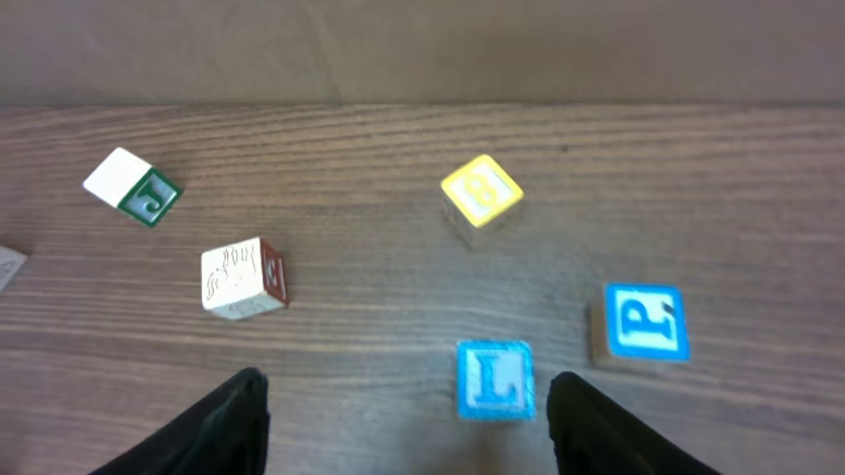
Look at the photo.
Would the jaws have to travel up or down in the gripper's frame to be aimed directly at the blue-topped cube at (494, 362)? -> down
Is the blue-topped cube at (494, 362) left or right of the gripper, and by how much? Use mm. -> right by 31 mm
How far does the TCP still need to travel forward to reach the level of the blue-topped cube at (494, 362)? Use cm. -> 6.6 cm
